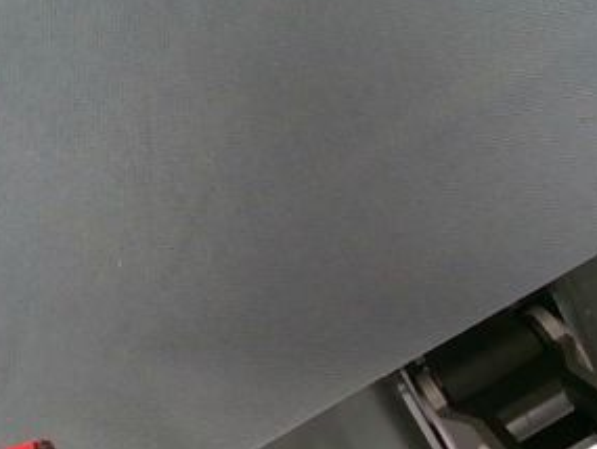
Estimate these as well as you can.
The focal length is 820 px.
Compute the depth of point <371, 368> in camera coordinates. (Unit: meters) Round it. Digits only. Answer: 0.24
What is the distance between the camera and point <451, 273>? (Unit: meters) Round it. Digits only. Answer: 0.23
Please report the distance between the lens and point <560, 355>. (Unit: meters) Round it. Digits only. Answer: 0.80
